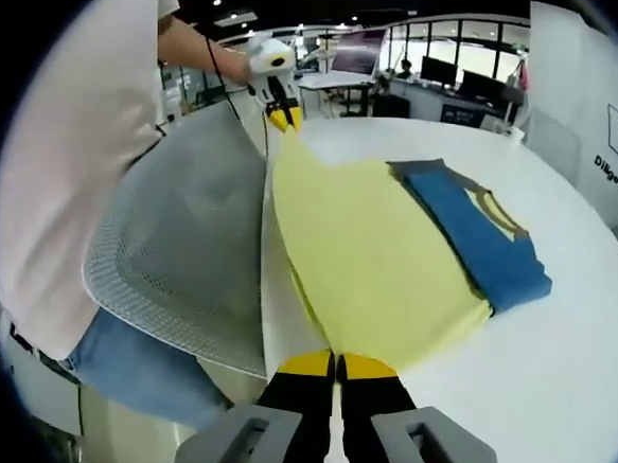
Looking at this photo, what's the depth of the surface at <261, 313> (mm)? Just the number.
224
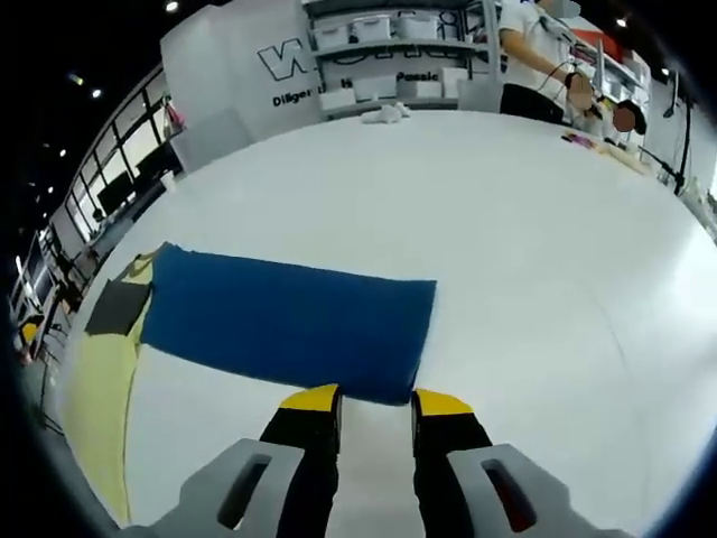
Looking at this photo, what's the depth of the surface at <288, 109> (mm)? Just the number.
1893
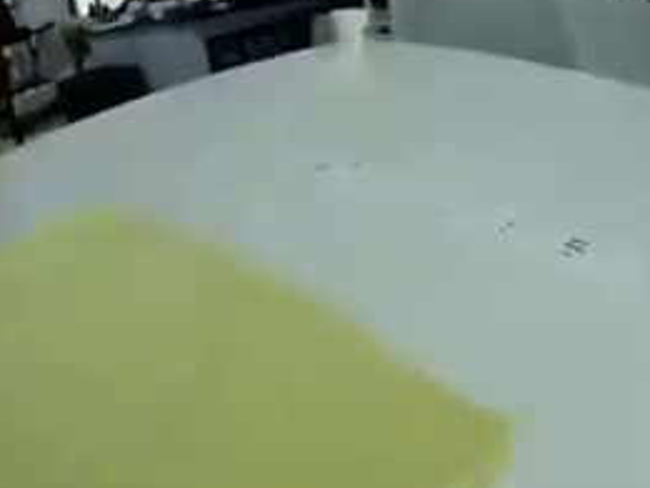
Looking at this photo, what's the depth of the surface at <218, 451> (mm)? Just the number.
202
